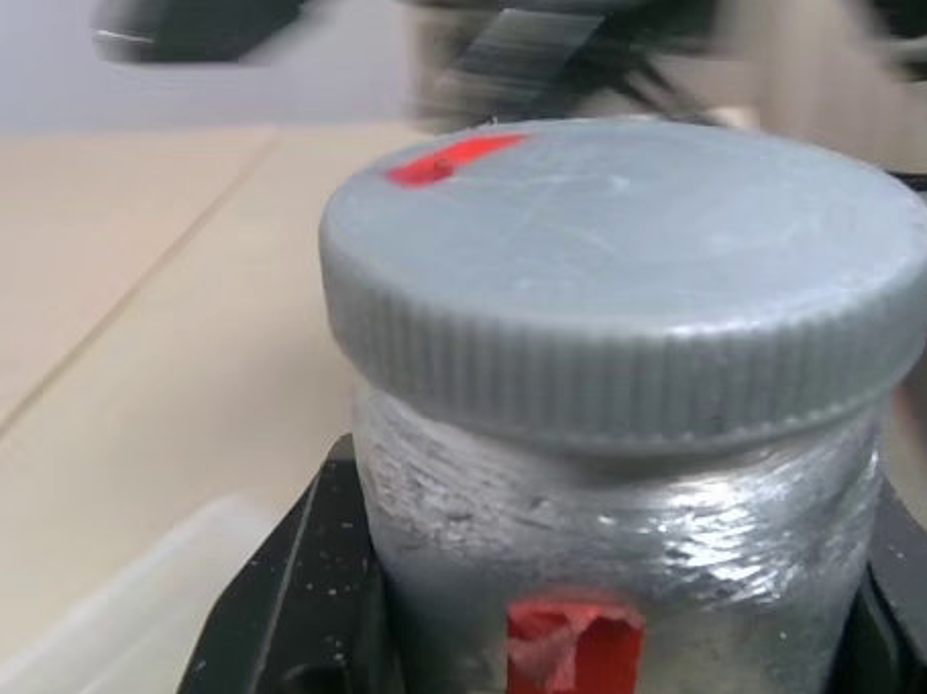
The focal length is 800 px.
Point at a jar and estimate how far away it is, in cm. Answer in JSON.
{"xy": [528, 442], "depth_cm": 5.3}
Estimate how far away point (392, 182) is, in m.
0.068
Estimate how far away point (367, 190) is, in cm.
6.6
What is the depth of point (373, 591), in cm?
6.6
